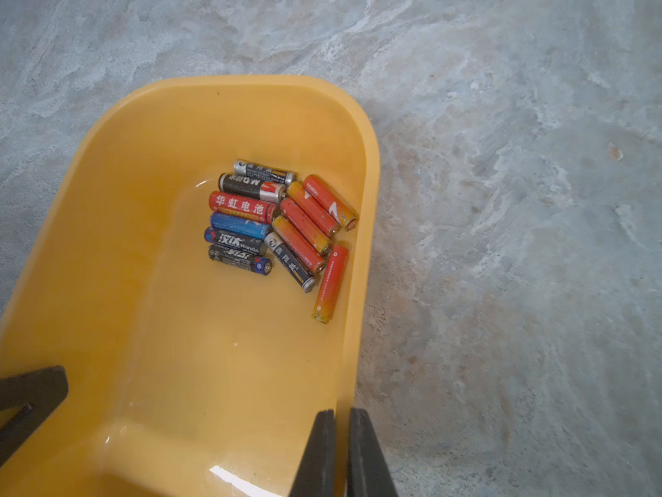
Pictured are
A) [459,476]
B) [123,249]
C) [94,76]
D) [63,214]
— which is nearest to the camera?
[459,476]

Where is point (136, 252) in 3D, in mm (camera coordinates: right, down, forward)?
(-131, 3, 194)

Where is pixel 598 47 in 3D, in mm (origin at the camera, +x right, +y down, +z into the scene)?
(180, -125, 187)

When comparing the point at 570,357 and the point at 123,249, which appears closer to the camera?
the point at 570,357

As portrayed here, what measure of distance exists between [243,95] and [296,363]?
0.145 meters

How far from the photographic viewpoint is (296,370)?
16.1 cm

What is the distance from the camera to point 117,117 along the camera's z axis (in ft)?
0.531

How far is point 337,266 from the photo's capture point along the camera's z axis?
16.4 cm

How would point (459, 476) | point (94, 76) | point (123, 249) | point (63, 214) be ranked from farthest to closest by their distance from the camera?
point (94, 76), point (123, 249), point (63, 214), point (459, 476)

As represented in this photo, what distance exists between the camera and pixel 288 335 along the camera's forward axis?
167mm

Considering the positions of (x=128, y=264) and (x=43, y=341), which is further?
(x=128, y=264)

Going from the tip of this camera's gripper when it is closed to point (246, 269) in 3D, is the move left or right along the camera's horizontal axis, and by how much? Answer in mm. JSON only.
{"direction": "left", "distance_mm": 59}

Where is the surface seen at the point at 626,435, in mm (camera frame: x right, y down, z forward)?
(143, 84, 125)

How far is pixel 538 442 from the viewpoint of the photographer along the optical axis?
0.431 ft

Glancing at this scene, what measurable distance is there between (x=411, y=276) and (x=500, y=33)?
18.2cm

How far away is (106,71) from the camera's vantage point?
11.65 inches

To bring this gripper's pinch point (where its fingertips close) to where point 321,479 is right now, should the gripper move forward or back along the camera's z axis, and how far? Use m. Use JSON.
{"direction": "back", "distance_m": 0.032}

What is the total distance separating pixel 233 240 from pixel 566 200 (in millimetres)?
207

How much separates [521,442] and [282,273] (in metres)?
0.155

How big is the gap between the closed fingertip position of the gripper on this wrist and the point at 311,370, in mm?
69

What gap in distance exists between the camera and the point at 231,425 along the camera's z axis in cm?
16.0

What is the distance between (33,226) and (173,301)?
171 millimetres

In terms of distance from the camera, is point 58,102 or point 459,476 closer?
point 459,476

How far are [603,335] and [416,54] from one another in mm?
211

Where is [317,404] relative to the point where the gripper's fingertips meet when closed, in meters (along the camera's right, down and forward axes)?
(-0.011, 0.026, 0.061)

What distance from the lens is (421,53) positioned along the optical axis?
0.711 feet

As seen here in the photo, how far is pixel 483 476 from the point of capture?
13.2 centimetres
